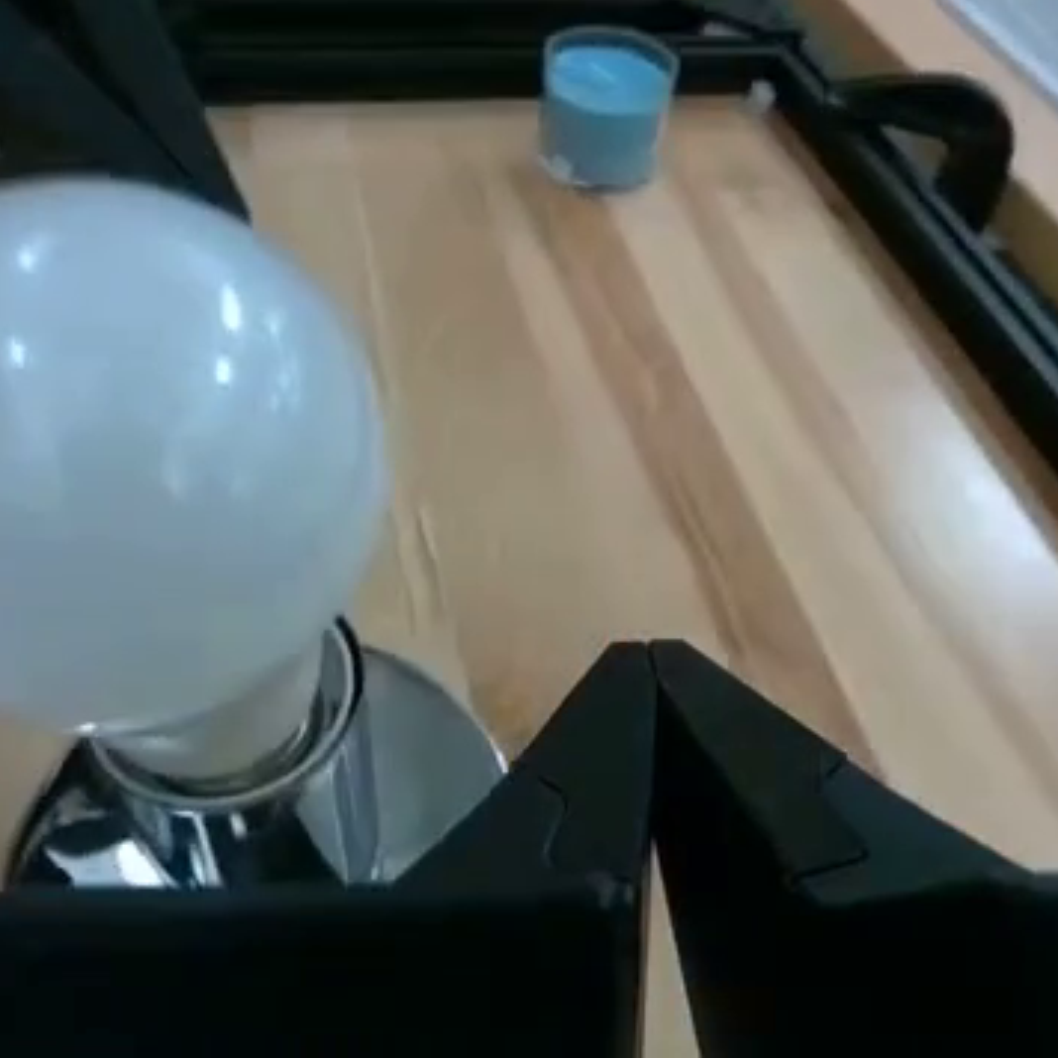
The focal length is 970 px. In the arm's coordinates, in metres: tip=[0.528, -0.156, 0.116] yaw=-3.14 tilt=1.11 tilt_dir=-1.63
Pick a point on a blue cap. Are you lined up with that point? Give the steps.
Blue cap: pixel (604, 102)
Spot straight below the gripper: (563, 993)
Error right in the image ≈ 0.004 m
Error up in the image ≈ 0.293 m
Image right, in the arm's axes = (cos(yaw), sin(yaw)) = (cos(-3.14), sin(-3.14)) = (-1.000, -0.002)
Image up, in the arm's axes = (-sin(yaw), cos(yaw)) = (0.002, -1.000)
Move = error right × image right + error up × image up = 0.004 × (-1.000, -0.002) + 0.293 × (0.002, -1.000) = (-0.003, -0.293) m
Target = tip + move = (0.528, -0.156) + (-0.003, -0.293) = (0.525, -0.449) m
Length of the move = √((-0.003)² + (-0.293)²) = 0.293 m
Lined up (within 0.02 m)? 0.293 ≥ 0.02, so no
